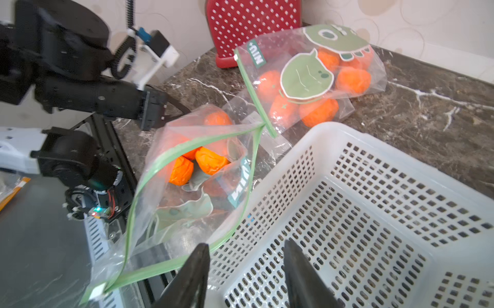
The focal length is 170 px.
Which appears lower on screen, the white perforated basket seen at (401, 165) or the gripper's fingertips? the gripper's fingertips
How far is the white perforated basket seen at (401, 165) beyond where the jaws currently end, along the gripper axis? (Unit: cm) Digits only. 13
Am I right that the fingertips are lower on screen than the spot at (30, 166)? yes
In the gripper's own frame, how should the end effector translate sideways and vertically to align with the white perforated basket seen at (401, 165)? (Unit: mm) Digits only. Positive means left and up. [-199, -25]
